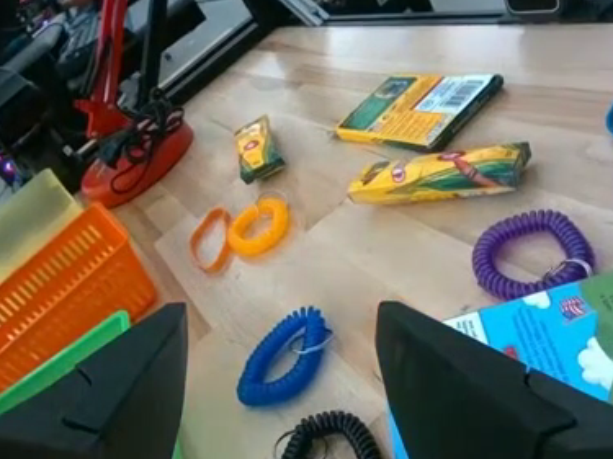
When you look at this photo, can you tell me which of the two, the point at (365, 371) or the point at (445, 353), is positioned farther away from the camera that took it?
point at (365, 371)
From the camera, how far is the point at (334, 298)? Use inches. Digits only.
11.8
Checking: how far is the point at (505, 38) from my camera right now? Use inches. Digits only.
16.3
How far does the point at (349, 67) lie from the point of view of this shot? Use inches. Digits only.
20.3
Can you tell me whether the point at (335, 92) or the point at (455, 307) is closer to the camera?
point at (455, 307)
